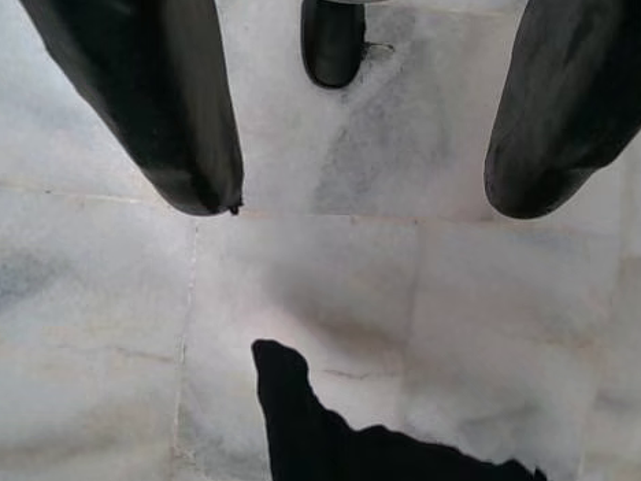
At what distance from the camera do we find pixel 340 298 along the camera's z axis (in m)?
0.650

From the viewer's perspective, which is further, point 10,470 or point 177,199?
point 10,470

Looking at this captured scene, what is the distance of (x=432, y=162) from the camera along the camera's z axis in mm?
630

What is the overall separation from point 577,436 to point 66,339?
0.646 metres

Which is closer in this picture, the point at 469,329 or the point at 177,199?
the point at 177,199

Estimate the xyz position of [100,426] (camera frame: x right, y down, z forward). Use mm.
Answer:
(-259, 220, 658)

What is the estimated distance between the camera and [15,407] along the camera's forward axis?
0.651 m

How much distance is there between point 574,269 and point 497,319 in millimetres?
114

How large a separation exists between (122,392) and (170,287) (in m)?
0.140

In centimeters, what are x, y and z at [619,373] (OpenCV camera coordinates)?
(38.8, 17.2, 68.5)

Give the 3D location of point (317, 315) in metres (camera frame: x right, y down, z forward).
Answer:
(-0.003, 0.089, 0.652)

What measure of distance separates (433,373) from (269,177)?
0.311 m

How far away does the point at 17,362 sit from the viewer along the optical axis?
0.645 m

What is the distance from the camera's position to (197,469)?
66.9 cm

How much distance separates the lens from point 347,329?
656 mm

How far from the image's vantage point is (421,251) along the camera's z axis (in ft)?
2.122

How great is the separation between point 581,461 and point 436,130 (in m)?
0.475

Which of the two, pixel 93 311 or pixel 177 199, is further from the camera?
pixel 93 311

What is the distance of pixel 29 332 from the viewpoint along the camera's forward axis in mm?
641

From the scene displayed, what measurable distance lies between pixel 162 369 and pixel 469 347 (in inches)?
14.57

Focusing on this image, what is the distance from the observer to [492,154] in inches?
3.97
